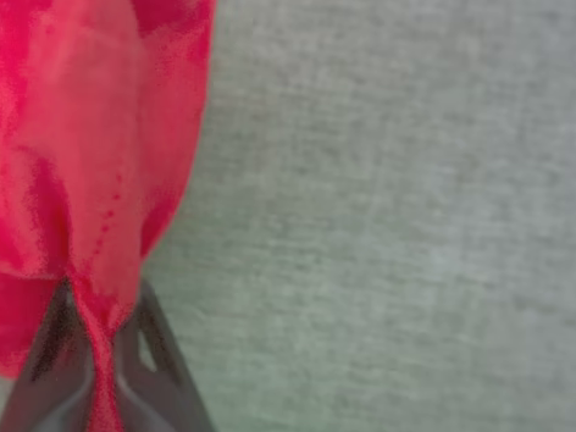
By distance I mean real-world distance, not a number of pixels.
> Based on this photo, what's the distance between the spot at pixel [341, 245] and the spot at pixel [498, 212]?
1.1 in.
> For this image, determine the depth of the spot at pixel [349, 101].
4.3 in.
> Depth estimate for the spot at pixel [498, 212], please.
4.7 in.
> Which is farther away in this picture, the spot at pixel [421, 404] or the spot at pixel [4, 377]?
The spot at pixel [421, 404].
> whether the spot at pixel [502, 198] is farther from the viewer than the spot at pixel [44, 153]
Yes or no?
Yes.
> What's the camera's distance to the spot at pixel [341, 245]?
4.3 in.
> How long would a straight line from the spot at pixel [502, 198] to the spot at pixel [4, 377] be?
3.6 in.
